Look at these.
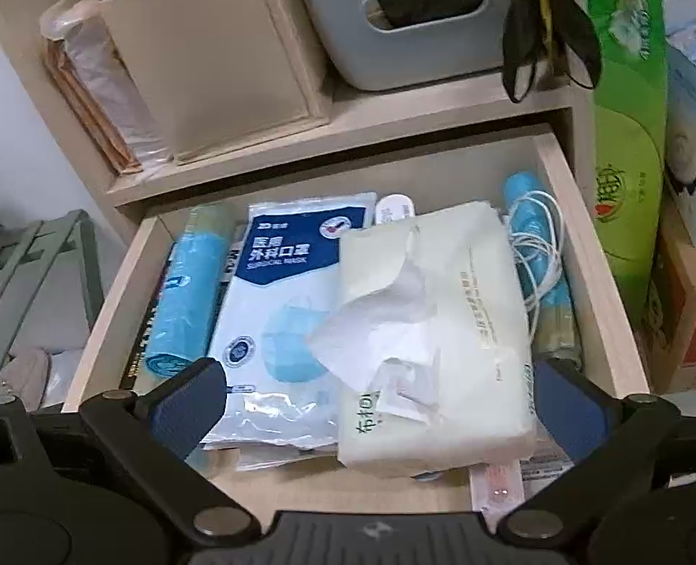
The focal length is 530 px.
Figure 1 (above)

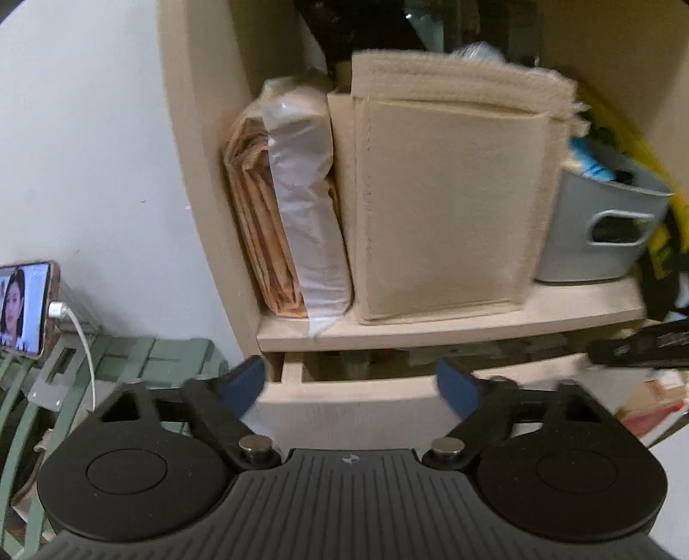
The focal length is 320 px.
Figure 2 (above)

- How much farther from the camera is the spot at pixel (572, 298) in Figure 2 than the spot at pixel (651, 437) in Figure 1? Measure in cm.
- 17 centimeters
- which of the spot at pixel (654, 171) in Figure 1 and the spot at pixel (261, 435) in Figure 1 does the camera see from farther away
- the spot at pixel (654, 171) in Figure 1
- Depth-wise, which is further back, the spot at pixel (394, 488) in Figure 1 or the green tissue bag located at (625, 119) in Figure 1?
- the green tissue bag located at (625, 119) in Figure 1
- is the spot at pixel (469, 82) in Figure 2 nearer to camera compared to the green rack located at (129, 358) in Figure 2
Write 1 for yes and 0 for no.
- 1
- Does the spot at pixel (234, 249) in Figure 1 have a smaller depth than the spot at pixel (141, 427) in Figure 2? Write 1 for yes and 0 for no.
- 0
